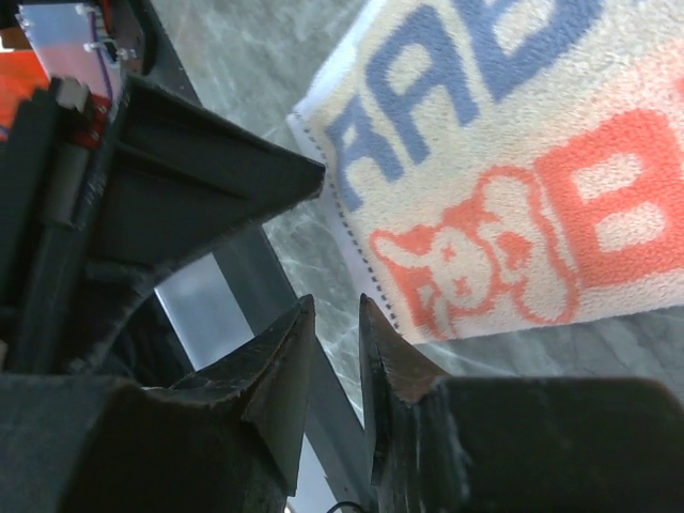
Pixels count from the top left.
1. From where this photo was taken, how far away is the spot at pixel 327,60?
7.2 in
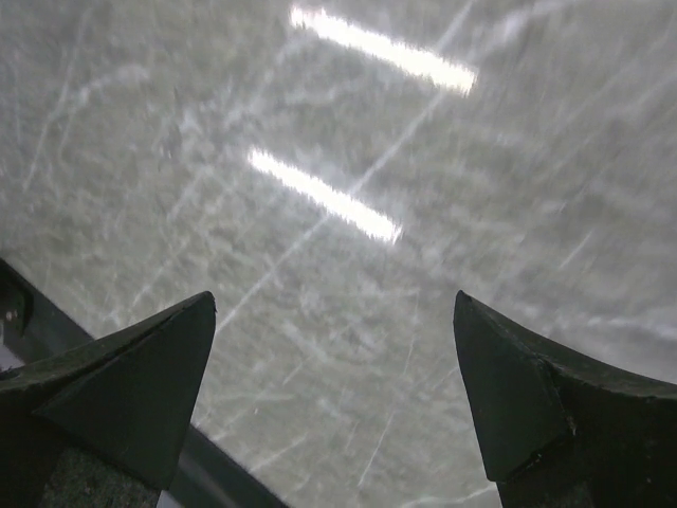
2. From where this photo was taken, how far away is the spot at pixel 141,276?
16.5 in
